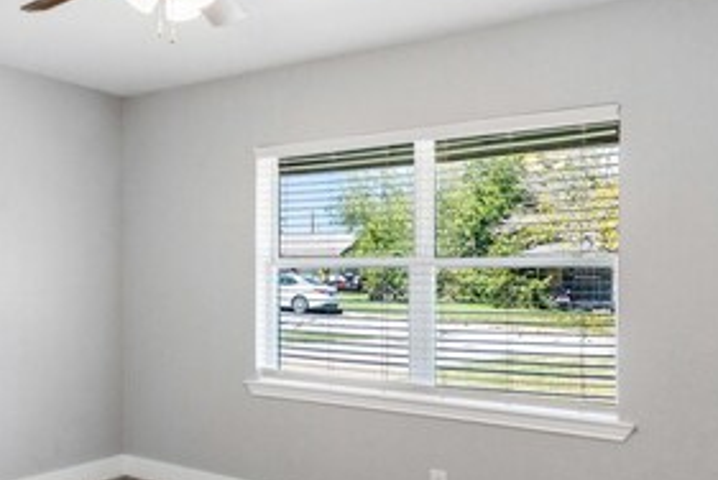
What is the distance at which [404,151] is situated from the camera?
4251 mm

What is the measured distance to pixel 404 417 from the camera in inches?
162

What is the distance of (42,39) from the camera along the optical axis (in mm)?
3830

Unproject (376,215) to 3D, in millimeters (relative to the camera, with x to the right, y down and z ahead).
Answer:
(67, -116, 4337)

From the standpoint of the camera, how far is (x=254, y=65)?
4.46 metres

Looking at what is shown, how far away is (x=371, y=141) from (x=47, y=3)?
1.96m

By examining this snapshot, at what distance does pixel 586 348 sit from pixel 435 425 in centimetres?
73

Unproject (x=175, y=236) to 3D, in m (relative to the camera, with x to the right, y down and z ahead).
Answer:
(-1.05, -0.02, 4.85)

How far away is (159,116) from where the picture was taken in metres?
4.94

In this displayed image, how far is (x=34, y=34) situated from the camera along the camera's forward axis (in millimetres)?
3747

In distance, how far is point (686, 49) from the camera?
142 inches

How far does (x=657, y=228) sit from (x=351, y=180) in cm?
142

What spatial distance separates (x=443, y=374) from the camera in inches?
163

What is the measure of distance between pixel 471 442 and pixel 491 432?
106 millimetres

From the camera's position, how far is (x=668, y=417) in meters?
3.59

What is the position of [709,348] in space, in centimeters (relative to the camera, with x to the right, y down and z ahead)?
(126, 41, 353)

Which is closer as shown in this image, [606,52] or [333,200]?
[606,52]

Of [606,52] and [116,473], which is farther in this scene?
[116,473]

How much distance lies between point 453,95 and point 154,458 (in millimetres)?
2619

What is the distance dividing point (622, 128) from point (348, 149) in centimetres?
127

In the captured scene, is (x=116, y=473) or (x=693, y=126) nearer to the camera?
(x=693, y=126)
